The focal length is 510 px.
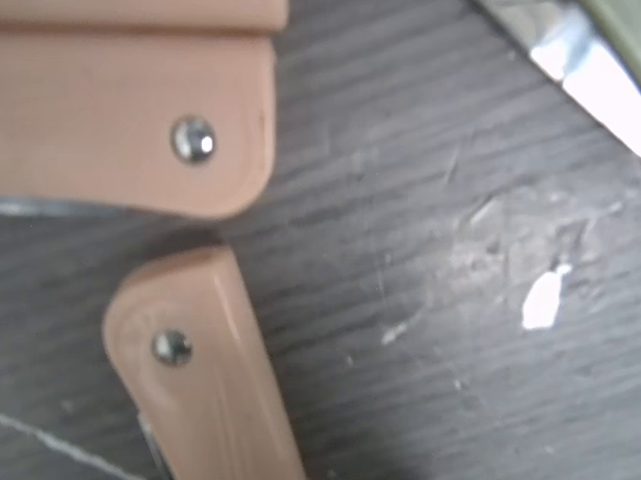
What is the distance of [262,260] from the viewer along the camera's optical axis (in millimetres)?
76

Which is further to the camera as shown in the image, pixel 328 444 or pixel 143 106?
pixel 328 444

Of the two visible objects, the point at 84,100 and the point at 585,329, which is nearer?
the point at 84,100

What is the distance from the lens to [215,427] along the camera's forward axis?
76mm

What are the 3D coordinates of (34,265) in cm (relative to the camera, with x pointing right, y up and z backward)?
(-4.2, -0.4, -7.3)

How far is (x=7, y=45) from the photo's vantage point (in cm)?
6.0

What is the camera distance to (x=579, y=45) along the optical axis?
0.067 m

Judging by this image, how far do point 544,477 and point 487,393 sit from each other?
0.021 meters

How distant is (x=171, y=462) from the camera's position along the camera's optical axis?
77 mm

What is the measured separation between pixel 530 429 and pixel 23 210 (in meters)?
0.087

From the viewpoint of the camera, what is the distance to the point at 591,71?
0.069 m

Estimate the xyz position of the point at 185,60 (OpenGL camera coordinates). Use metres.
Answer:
(-0.016, 0.020, -0.062)

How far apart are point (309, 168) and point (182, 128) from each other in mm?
19

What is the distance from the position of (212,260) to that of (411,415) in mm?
42

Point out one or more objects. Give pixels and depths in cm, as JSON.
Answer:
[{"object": "peach-pink fruit knife", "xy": [230, 458], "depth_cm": 7.8}]

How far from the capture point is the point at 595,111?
7.2cm

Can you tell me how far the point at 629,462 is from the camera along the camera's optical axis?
0.091 m
